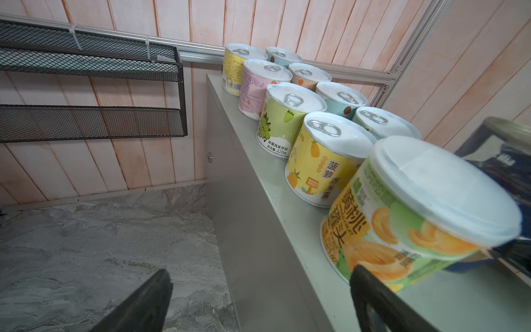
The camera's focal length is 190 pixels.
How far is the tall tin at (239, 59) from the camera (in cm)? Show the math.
True span ≈ 8.1 cm
Endpoints: (222, 84), (250, 46)
Span in the image = √((250 - 222)² + (84 - 46)²) = 47 px
Distance from the camera = focal length × true span / span in the image = 190 × 8.1 / 47 = 32.7 cm
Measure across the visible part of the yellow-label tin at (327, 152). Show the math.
True span ≈ 9.4 cm
Endpoints: (301, 198), (346, 119)
Span in the image = √((346 - 301)² + (198 - 119)²) = 91 px
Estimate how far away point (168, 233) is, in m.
0.499
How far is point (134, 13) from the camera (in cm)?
36.2
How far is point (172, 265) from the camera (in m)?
0.446
